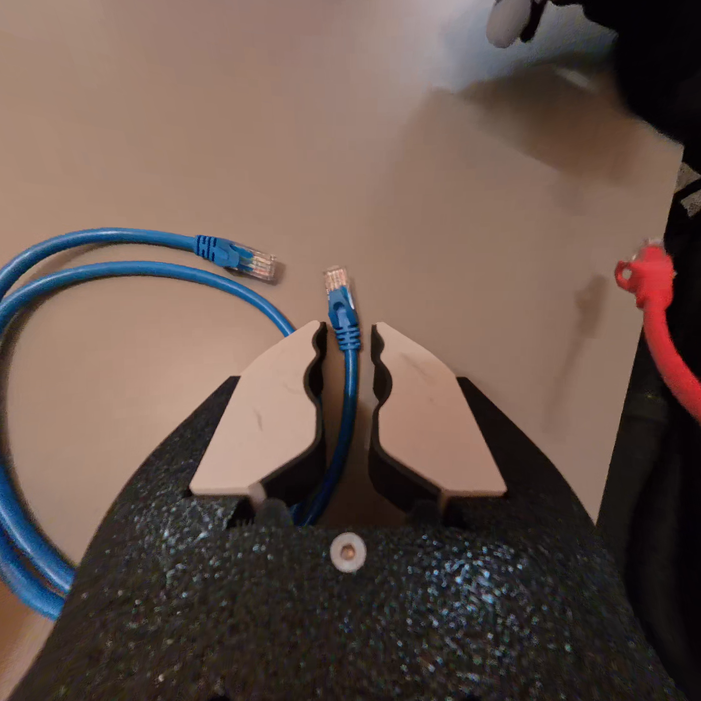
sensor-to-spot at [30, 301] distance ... 134 mm
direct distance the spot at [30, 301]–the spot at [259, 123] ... 143 mm
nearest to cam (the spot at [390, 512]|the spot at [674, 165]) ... the spot at [390, 512]
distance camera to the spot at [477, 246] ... 162 mm
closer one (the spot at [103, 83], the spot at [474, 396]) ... the spot at [474, 396]
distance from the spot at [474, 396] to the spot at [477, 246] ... 109 mm
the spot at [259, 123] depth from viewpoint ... 162 mm
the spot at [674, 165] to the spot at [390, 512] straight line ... 269 mm
